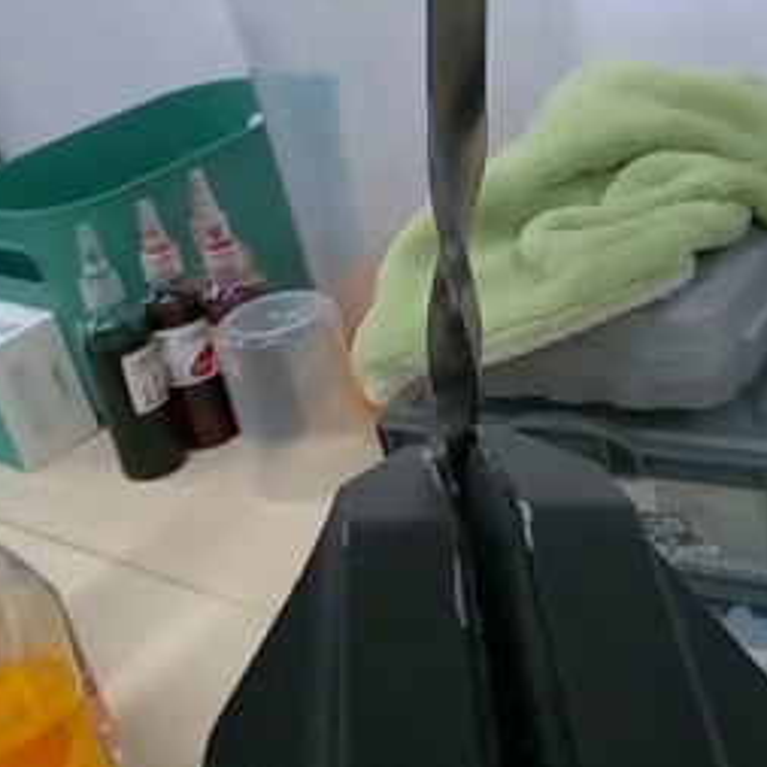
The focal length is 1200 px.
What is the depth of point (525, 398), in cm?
42.9
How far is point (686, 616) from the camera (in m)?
0.070
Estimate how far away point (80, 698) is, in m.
0.381
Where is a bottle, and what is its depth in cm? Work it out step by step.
Position in the image: (134, 398)
Opposite edges: (83, 224), (159, 477)
Size in the image = sqrt((159 - 83)**2 + (477 - 224)**2) = 264 px
Physical size ~ 14.3 cm
Depth = focal length * physical size / size in the image = 1200 * 14.3 / 264 = 65.0 cm
